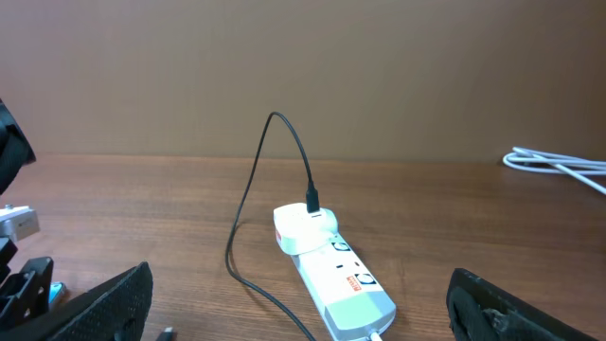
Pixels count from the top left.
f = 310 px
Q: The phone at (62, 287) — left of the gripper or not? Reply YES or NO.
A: YES
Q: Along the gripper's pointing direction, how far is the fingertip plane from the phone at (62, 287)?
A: 17.4 cm
